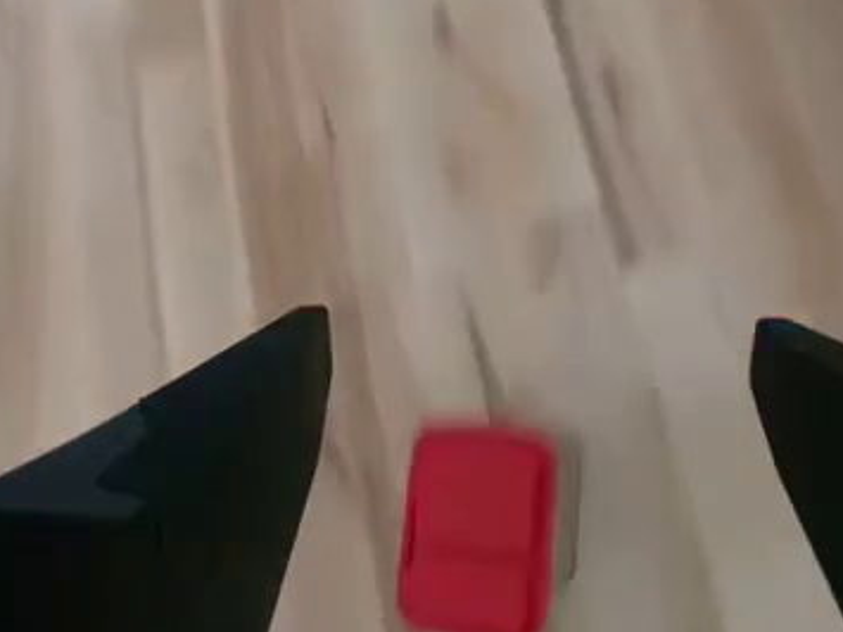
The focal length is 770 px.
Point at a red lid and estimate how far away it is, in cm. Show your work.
Position in the image: (478, 538)
Edge pixels: (406, 524), (552, 538)
Apparent size = √((552 - 406)² + (538 - 524)²) = 147 px
Physical size ≈ 4.7 cm
Depth = focal length · physical size / apparent size = 770 · 4.7 / 147 = 24.6 cm
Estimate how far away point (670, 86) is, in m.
0.348
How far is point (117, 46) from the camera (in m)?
0.436
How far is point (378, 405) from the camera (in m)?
0.345
